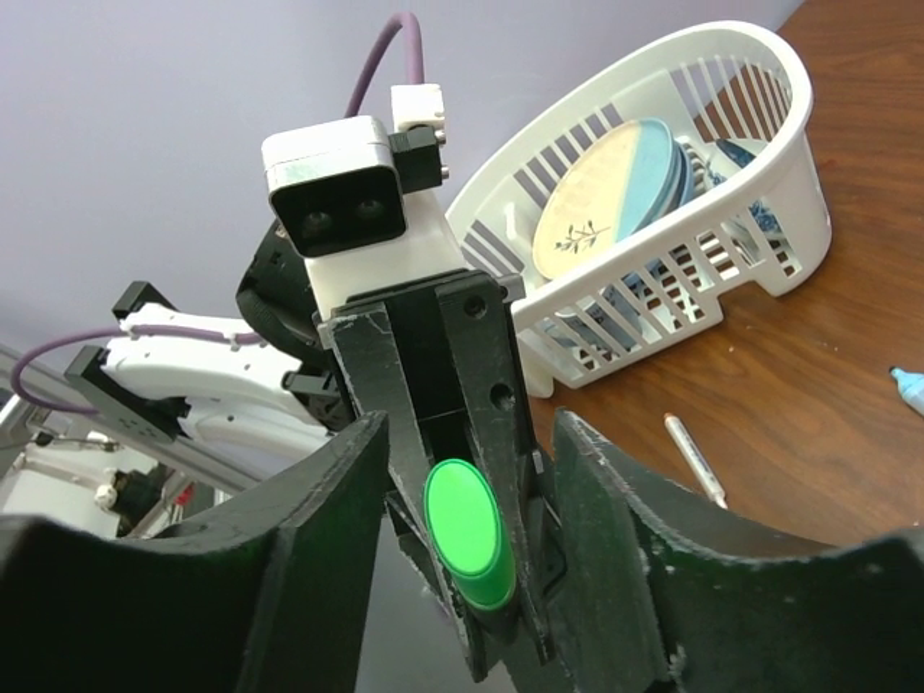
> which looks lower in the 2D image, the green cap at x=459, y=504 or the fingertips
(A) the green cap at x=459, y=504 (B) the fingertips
(A) the green cap at x=459, y=504
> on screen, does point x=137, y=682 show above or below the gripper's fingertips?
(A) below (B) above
(A) below
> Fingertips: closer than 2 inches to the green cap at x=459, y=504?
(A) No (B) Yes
(B) Yes
